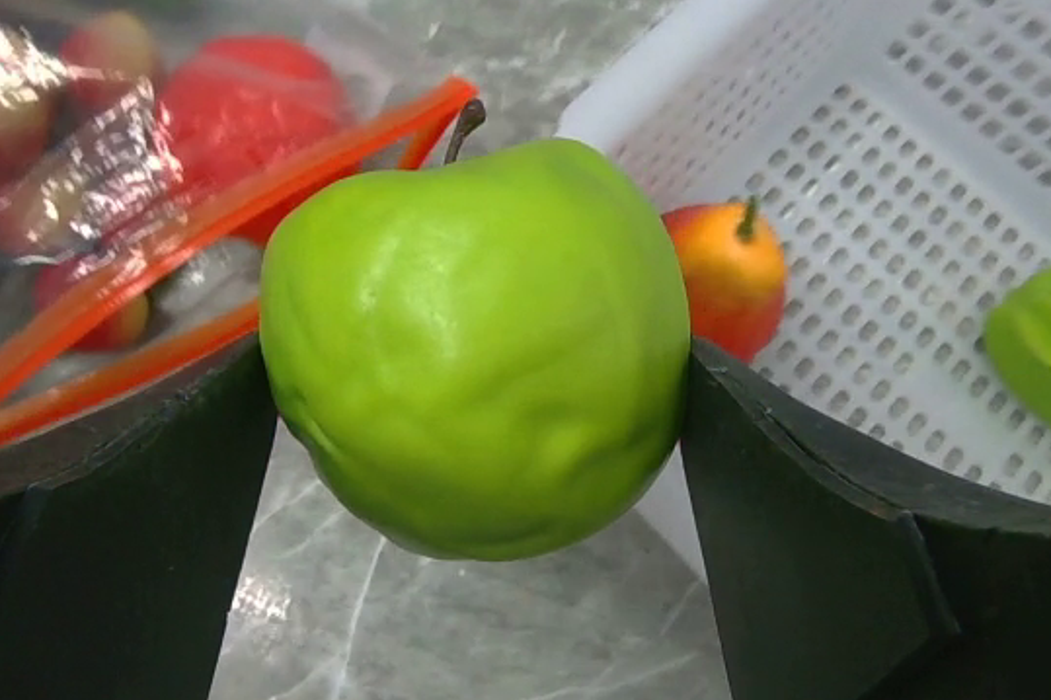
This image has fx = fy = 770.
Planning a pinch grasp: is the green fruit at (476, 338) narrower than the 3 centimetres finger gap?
No.
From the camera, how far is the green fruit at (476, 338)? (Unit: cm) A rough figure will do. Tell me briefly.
The range from the camera to the green fruit at (476, 338) is 11 centimetres.
